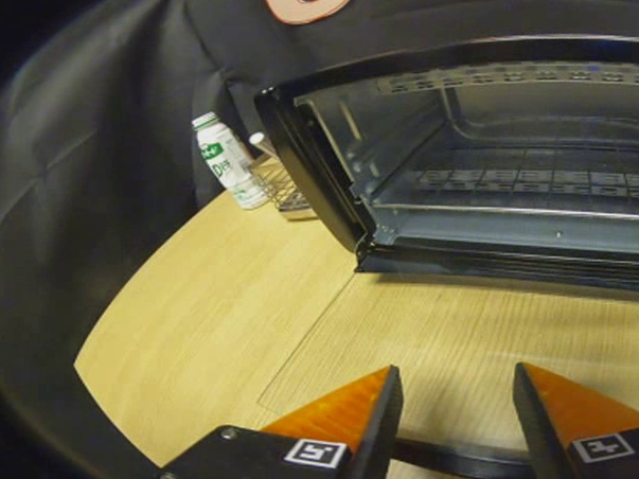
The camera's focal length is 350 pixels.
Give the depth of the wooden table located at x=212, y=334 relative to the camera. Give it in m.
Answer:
Approx. 0.355 metres
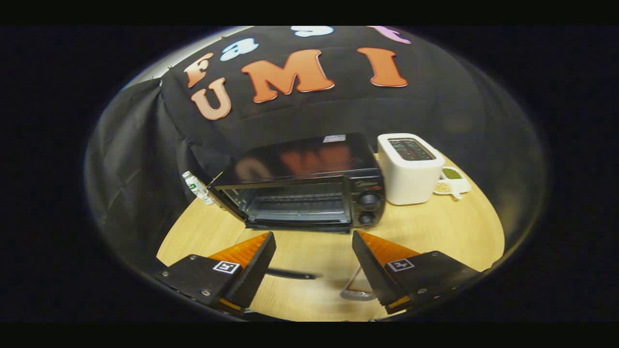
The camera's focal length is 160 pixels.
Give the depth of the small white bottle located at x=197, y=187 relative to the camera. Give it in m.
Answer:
Approx. 0.552 metres
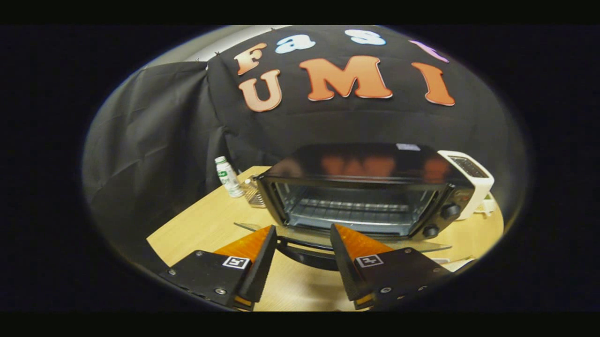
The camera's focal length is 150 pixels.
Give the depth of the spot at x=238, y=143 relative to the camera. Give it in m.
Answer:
Approx. 1.029 metres
